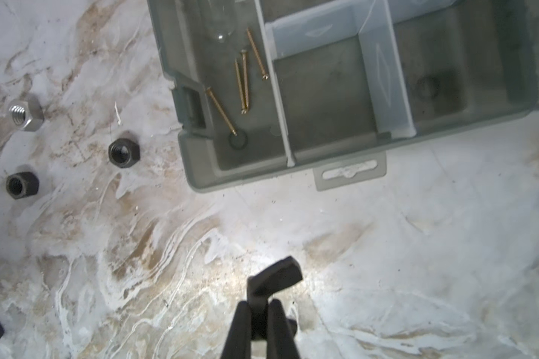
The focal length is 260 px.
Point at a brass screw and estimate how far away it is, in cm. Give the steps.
Location: (258, 58)
Edges: (248, 27), (266, 79)
Apparent size = √((266 - 248)² + (79 - 27)²) = 55 px
Real size ≈ 4.0 cm
Distance = focal length · real size / apparent size = 260 · 4.0 / 55 = 18.9 cm
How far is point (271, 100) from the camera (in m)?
0.194
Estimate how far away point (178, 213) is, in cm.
21.6
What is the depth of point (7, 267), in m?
0.245
